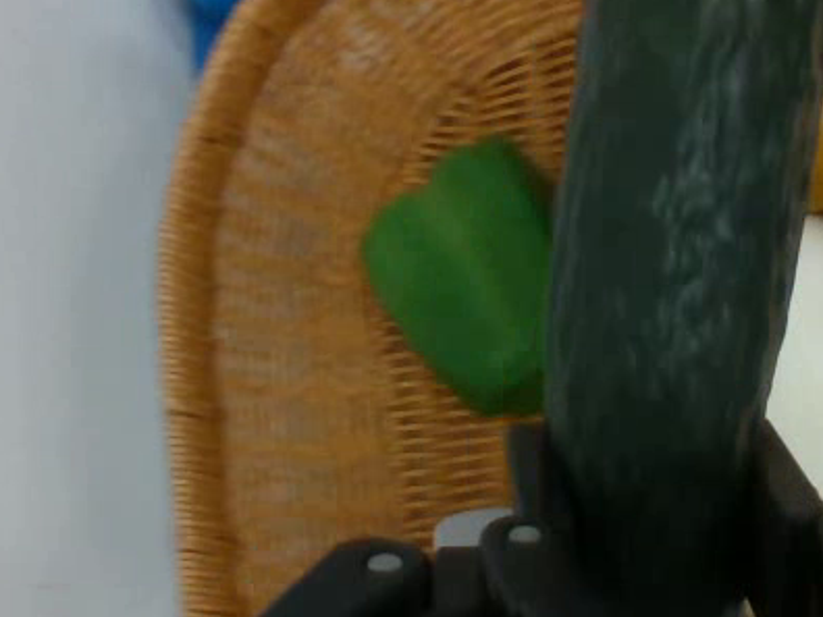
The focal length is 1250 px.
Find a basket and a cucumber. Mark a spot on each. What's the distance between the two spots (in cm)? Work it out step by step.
Basket: at (260, 354), depth ≈ 45.1 cm
Cucumber: at (697, 206), depth ≈ 15.3 cm
Difference across the image ≈ 9.7 cm
Depth difference = 45.1 - 15.3 = 29.8 cm
Distance = √(difference across the image² + depth difference²) = √(9.7² + 29.8²) = 31.3 cm
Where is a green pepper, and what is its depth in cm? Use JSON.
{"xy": [468, 275], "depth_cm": 38.1}
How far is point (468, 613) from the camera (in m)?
0.144
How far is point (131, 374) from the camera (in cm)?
57.8
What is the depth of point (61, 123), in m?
0.586
